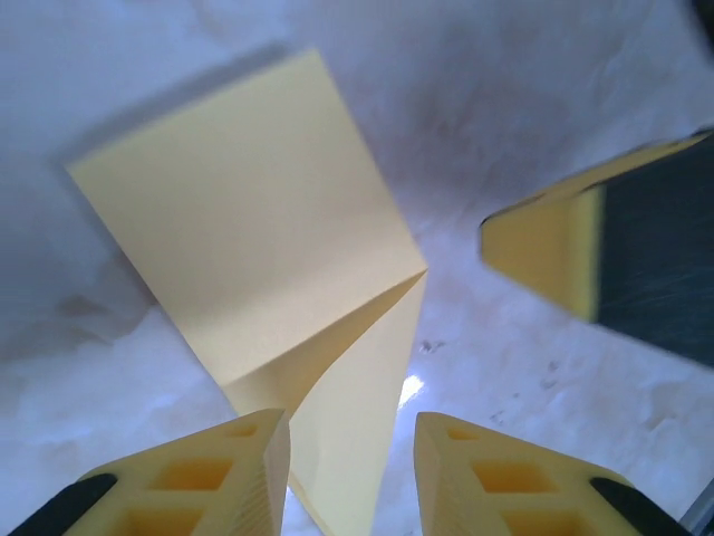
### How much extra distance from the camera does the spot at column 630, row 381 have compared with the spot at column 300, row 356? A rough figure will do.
0.09 m

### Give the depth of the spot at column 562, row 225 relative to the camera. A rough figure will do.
0.12 m

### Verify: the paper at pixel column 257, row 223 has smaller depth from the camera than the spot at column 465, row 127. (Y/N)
Y

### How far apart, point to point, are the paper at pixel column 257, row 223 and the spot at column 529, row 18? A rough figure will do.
0.19 m

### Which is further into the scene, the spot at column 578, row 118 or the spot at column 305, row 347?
The spot at column 578, row 118

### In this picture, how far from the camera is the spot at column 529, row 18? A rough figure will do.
0.23 m

